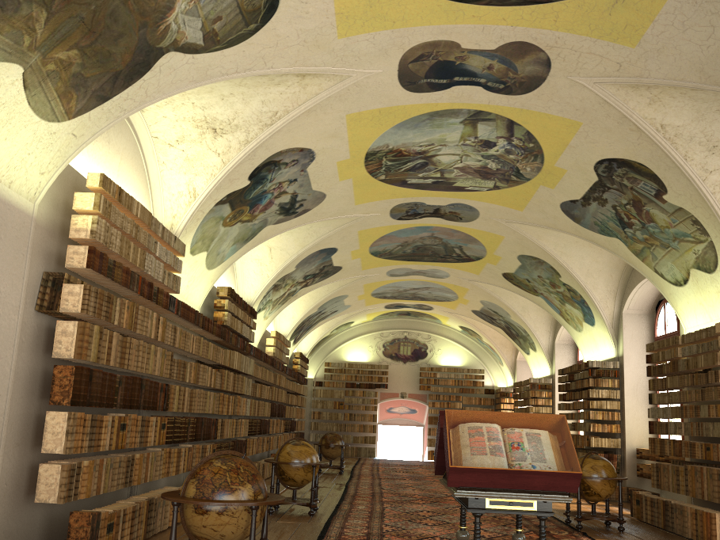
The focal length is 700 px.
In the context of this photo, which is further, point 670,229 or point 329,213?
point 329,213

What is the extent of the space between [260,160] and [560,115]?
5.48m

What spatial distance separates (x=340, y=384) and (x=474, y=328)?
766 cm

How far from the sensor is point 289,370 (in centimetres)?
2830

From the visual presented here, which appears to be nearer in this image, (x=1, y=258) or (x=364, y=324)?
(x=1, y=258)

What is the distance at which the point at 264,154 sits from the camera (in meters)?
13.0

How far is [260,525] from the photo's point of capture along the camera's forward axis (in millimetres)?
11846

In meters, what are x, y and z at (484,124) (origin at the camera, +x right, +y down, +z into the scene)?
(2.37, -2.77, 13.46)

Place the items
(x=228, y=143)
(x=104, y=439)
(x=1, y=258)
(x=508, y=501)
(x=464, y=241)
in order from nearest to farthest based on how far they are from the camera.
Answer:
(x=508, y=501) → (x=1, y=258) → (x=104, y=439) → (x=228, y=143) → (x=464, y=241)

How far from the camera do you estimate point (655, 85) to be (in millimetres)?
10736

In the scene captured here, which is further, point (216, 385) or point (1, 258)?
point (216, 385)

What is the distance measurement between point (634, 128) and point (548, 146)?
2.05m

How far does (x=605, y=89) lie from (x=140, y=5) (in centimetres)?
725

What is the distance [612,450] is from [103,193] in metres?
16.5

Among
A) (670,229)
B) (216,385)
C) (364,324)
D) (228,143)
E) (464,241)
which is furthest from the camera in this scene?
(364,324)

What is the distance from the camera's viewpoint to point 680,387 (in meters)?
14.2

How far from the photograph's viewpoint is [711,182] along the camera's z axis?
12296 mm

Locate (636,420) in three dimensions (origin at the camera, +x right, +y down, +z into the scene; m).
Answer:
(7.75, 4.23, 19.57)

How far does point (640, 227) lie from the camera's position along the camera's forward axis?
15.1 metres

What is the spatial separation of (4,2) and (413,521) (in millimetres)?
10552

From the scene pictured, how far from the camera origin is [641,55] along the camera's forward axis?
10.1 meters

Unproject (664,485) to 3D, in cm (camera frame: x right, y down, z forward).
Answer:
(632, 449, 1446)

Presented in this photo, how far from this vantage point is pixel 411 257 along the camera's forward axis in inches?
961
